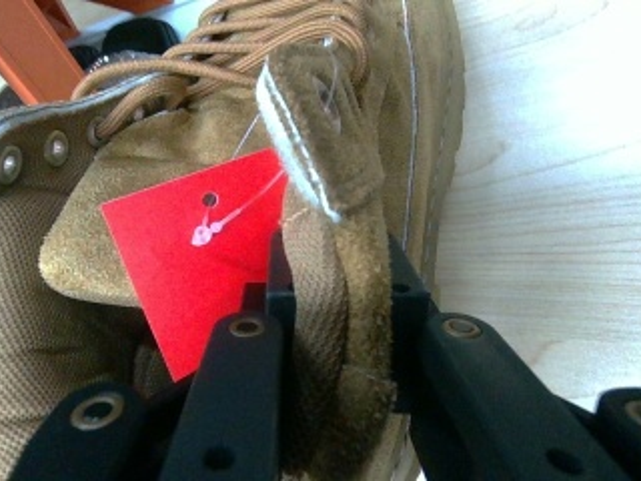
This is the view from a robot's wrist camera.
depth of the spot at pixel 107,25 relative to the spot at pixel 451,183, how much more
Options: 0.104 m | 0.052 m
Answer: 0.104 m
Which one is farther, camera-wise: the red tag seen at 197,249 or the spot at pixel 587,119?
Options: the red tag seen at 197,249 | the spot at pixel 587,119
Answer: the spot at pixel 587,119
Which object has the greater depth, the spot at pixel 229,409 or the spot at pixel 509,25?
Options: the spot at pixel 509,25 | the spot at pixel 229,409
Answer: the spot at pixel 509,25
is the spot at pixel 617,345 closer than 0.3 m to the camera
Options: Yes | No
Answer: Yes
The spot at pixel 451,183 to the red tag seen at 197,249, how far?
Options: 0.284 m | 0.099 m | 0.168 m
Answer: 0.168 m
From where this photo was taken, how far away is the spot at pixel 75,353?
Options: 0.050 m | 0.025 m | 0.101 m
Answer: 0.101 m
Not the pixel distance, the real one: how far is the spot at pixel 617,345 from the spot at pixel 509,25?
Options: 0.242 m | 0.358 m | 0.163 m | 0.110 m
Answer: 0.163 m
